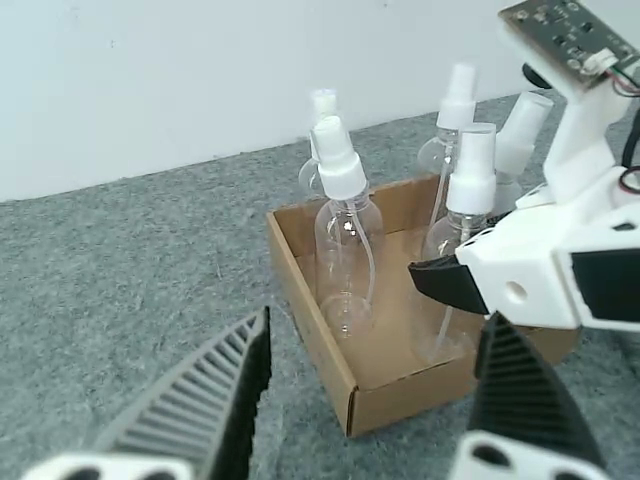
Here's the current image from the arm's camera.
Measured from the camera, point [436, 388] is 22.7cm away.
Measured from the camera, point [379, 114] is 52.9cm away.
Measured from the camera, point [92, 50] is 39.7cm away.
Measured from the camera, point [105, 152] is 45.5cm away.
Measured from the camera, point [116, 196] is 38.5cm away.
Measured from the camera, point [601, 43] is 16.4cm away.
